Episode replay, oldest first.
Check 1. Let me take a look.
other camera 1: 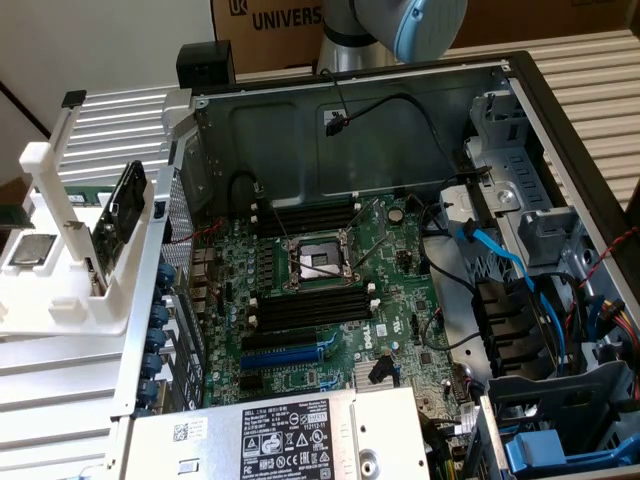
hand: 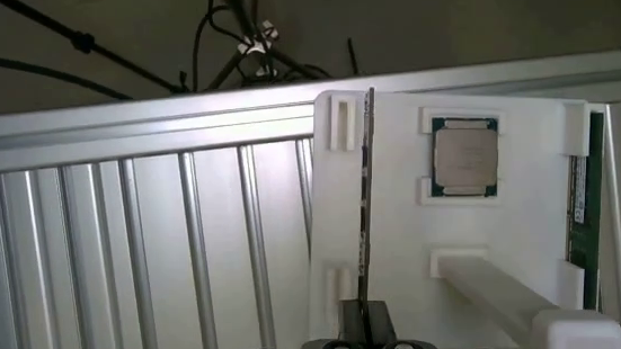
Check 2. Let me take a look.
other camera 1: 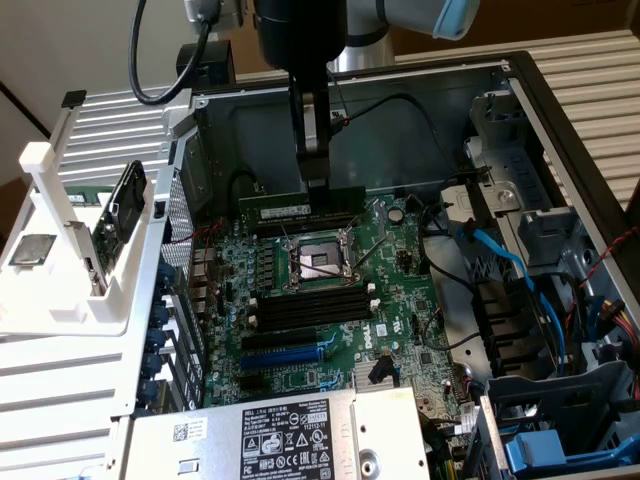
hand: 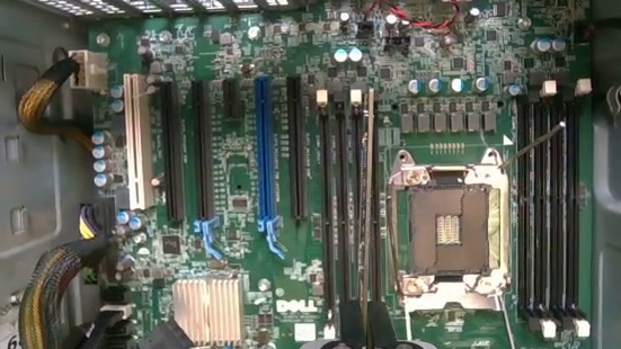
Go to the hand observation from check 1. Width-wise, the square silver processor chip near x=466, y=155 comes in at 4.3 centimetres.
